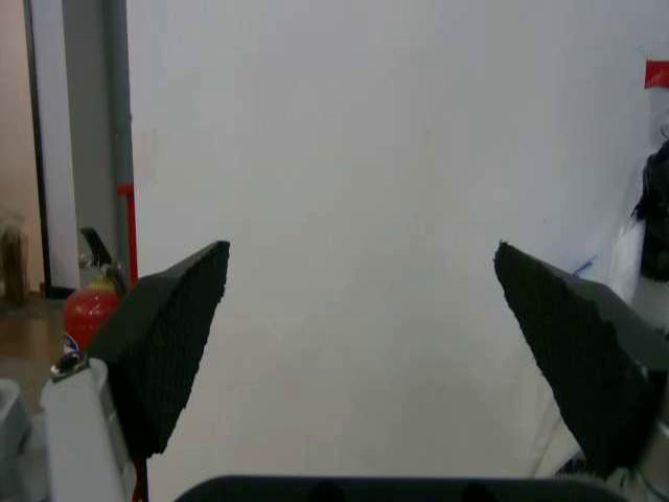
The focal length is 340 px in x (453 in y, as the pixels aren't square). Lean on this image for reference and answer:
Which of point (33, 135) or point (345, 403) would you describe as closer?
point (345, 403)

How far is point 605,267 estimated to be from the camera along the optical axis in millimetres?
404

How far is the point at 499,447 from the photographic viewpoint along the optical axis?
0.490m

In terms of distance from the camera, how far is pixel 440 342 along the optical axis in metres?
0.498

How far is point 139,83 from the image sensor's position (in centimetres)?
57.2

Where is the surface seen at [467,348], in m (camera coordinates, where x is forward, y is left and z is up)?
(0.490, -0.195, -0.105)

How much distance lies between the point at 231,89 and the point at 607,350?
0.551 meters

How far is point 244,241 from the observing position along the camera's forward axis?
55.4 centimetres

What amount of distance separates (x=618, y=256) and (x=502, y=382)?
185mm

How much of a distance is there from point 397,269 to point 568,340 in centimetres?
41.2

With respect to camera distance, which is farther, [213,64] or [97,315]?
[97,315]

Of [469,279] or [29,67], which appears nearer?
[469,279]

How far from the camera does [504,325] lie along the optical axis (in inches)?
18.75

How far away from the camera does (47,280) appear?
252.4 centimetres

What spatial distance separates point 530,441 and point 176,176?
62.6 centimetres

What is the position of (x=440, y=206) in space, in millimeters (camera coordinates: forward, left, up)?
(483, -153, 48)

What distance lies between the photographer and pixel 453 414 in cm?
50.2
